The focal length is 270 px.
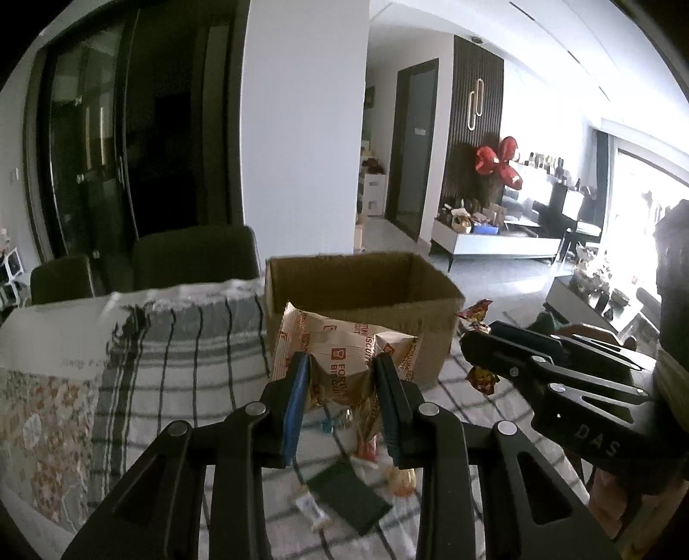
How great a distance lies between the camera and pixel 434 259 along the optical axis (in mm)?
2413

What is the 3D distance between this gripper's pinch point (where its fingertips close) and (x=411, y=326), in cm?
17.5

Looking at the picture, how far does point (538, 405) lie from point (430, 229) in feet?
8.706

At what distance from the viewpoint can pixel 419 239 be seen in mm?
2741

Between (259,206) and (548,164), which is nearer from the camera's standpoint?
(259,206)

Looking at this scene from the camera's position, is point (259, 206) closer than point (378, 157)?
Yes

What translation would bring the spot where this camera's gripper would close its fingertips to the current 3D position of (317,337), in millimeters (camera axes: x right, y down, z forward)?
(-12, -13, 2)

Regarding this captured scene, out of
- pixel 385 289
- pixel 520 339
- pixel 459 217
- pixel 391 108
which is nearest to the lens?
pixel 520 339

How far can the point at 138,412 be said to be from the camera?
10.68 inches

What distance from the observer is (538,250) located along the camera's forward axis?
8.096ft

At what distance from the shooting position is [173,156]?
107.7 centimetres

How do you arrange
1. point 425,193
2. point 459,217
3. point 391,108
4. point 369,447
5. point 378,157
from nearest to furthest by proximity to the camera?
point 369,447
point 459,217
point 425,193
point 391,108
point 378,157

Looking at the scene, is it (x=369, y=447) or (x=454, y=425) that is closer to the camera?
(x=454, y=425)

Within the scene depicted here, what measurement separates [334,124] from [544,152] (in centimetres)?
283.2

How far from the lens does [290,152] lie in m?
1.112

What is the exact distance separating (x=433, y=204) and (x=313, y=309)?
7.773 feet

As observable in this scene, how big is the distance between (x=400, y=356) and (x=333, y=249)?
136.2cm

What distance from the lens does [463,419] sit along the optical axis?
1.024ft

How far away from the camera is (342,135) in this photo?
112.9cm

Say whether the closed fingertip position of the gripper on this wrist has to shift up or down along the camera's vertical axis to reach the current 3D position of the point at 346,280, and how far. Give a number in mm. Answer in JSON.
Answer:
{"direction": "up", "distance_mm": 54}

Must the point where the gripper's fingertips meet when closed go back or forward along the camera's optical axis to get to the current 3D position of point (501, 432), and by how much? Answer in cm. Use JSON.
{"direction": "back", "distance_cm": 6.8}

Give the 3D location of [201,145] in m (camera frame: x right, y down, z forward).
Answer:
(-0.756, -0.795, 1.124)

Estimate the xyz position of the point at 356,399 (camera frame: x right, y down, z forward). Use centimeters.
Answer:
(0.7, 5.0, 11.7)

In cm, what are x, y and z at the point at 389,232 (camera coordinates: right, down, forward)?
(55.3, -70.3, 300.9)

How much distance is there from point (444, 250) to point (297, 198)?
1586mm

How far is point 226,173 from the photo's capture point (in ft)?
3.704

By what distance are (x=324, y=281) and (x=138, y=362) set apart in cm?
35.8
